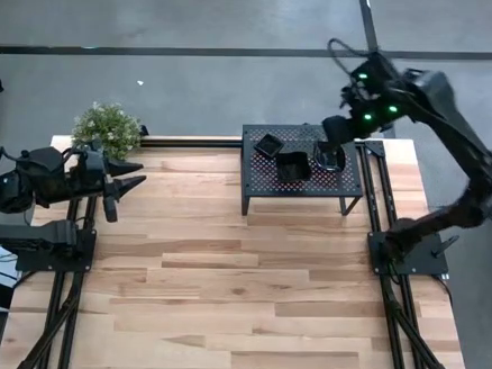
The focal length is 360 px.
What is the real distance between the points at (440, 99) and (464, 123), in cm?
6.3
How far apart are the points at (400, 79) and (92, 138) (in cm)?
61.0
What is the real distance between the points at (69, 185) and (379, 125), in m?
0.63
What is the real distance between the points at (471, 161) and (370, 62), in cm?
25.0
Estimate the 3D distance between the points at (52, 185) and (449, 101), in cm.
72.1
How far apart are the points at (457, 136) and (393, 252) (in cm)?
41.0
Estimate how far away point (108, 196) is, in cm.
69.7
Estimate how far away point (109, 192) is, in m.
0.71
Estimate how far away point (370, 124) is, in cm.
73.0
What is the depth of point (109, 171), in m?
0.77
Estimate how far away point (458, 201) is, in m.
0.67
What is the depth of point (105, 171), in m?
0.75
